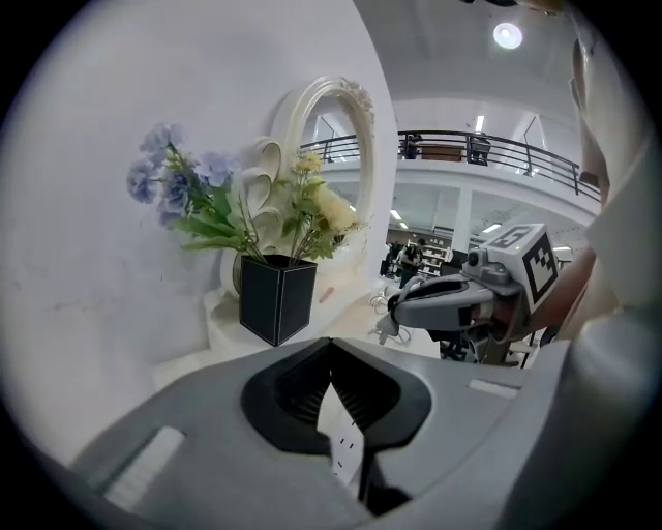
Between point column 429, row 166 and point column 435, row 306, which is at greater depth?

point column 429, row 166

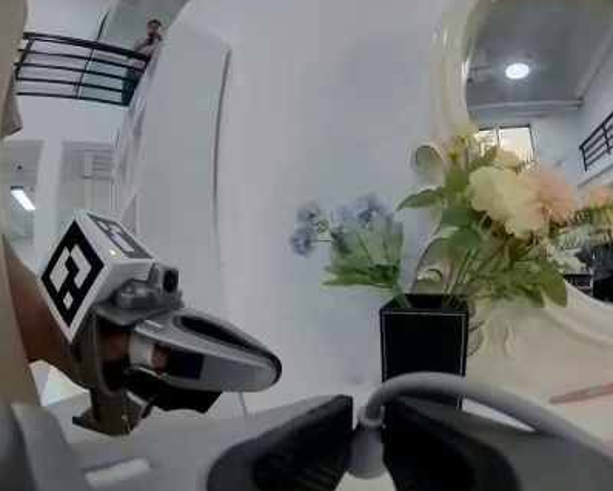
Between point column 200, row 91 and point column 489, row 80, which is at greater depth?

point column 200, row 91

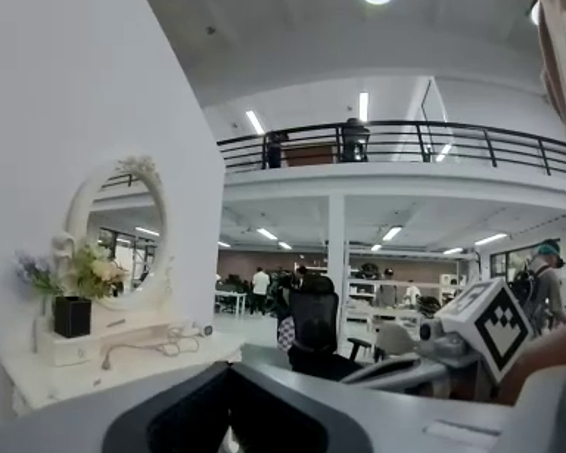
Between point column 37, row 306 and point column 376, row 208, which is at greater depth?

point column 376, row 208

